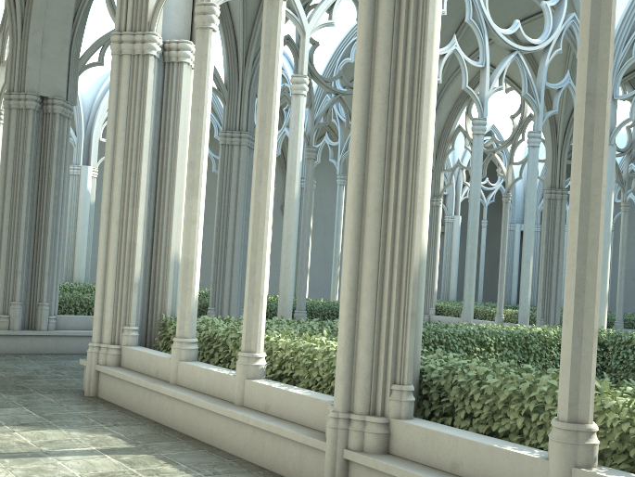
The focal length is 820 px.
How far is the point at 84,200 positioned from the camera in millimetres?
22144

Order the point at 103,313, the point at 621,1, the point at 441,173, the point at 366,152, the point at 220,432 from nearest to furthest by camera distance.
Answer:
the point at 366,152, the point at 220,432, the point at 103,313, the point at 621,1, the point at 441,173

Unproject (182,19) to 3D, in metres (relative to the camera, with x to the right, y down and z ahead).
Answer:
(-1.60, -2.59, 9.85)

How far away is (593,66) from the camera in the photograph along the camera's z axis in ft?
13.9

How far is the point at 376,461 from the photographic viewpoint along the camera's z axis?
5.06m

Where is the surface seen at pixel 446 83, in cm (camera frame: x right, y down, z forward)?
(283, -338, 1808)

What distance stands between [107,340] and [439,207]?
53.7ft

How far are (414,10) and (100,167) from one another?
22.9m

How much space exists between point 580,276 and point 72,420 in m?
5.22

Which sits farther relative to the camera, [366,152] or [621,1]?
[621,1]

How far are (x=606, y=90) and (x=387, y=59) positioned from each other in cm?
166

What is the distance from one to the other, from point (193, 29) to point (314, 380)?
5.00 meters

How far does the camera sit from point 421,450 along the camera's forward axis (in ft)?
16.5

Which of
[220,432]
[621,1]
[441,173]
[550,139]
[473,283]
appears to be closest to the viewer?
[220,432]

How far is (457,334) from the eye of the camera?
10.8m

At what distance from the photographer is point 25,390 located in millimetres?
9291

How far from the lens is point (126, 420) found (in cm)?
780

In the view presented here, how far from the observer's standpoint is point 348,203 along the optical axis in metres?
5.48

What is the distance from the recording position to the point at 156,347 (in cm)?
934

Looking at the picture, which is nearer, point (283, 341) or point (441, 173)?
point (283, 341)

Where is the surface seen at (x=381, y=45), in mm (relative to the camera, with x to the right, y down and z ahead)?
(426, -1275, 5483)

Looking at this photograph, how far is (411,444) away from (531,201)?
8870 millimetres
